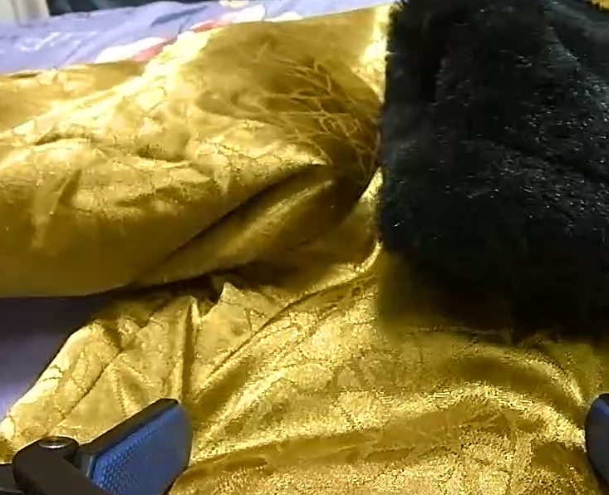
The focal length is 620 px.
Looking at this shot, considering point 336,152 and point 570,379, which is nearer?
point 570,379

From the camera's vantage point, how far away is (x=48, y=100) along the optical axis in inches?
7.30

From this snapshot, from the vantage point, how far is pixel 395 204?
0.485 feet

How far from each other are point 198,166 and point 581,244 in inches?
4.00

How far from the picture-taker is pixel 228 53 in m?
0.204

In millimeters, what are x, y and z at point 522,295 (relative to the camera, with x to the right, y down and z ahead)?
(53, 12, 145)

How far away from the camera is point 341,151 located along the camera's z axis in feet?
0.601

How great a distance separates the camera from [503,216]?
0.132m

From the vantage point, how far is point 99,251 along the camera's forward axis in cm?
16.2

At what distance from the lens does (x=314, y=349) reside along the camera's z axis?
0.504 ft

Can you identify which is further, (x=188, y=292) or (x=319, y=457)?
(x=188, y=292)

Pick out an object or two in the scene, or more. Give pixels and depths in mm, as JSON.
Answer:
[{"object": "fur cuff", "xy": [565, 160], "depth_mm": 133}, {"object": "jacket", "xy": [382, 418], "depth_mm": 140}]

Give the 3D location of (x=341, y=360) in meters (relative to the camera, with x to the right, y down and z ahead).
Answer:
(0.009, 0.028, 0.151)

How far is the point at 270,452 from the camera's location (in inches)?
5.44

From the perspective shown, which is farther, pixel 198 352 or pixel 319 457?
pixel 198 352

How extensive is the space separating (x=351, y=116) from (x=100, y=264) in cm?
9.2

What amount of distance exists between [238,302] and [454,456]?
0.239ft

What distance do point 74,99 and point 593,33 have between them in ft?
0.523
